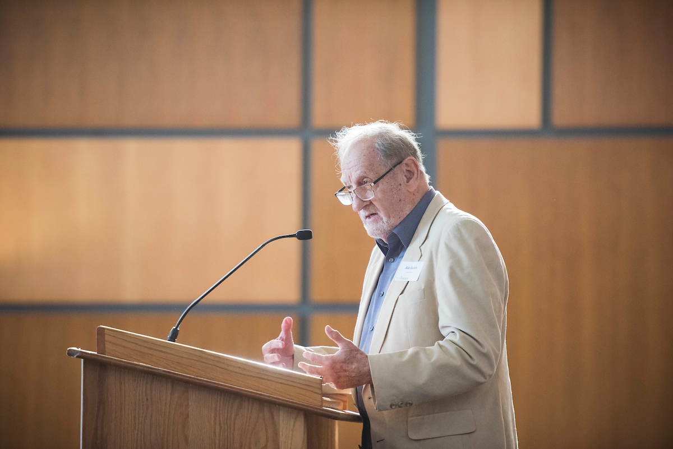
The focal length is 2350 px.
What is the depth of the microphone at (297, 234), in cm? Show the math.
Edges: (167, 339), (311, 230)
Real size across the line of sight: about 39.1 cm
Apparent size = sqrt((311 - 167)^2 + (339 - 230)^2) = 181 px
Distance from the camera = focal length * real size / apparent size = 2350 * 39.1 / 181 = 507.7 cm
